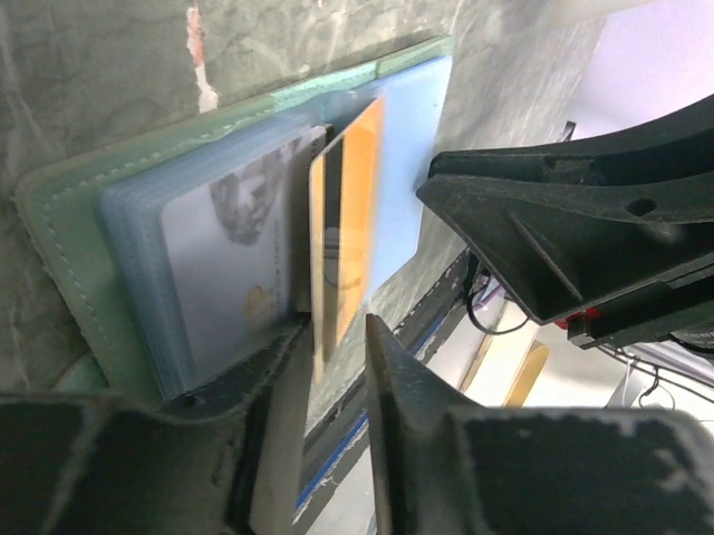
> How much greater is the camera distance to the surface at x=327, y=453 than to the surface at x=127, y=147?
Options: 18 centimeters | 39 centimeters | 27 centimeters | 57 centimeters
18 centimeters
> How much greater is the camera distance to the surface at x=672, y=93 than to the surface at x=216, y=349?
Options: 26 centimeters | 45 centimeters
45 centimeters
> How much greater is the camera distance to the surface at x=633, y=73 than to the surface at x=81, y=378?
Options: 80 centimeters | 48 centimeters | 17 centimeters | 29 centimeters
48 centimeters
